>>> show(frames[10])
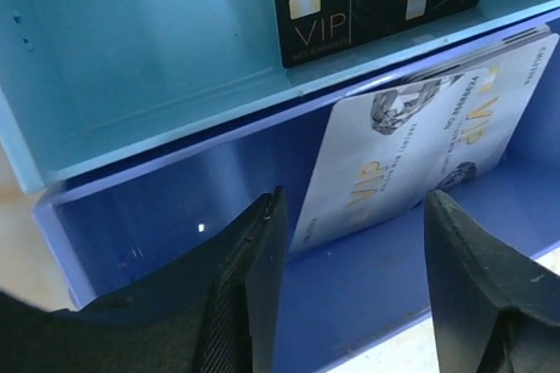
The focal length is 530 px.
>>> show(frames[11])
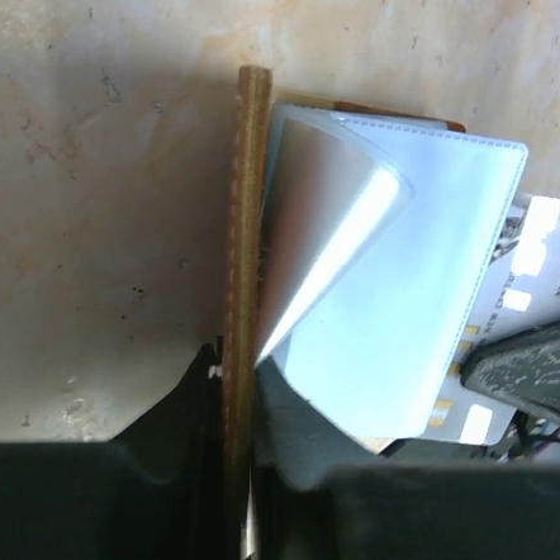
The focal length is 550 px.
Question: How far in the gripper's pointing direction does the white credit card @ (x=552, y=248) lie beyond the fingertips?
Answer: 2.1 cm.

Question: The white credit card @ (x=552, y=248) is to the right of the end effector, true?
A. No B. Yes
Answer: B. Yes

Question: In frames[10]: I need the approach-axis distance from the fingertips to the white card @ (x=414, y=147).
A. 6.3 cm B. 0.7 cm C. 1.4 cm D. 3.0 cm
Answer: D. 3.0 cm

